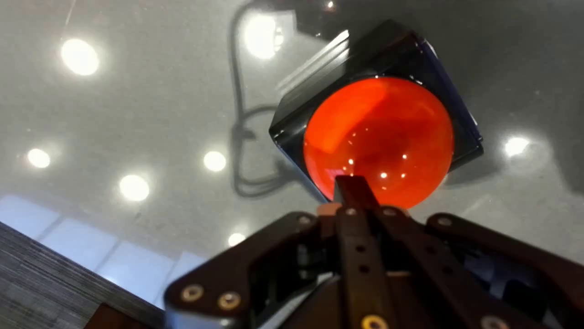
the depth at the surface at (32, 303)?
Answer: Roughly 205.7 centimetres.
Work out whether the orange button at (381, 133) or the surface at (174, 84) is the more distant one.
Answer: The surface at (174, 84).
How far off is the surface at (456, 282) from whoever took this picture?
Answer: Roughly 8.3 centimetres.
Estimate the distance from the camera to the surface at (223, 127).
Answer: Roughly 30.6 centimetres.
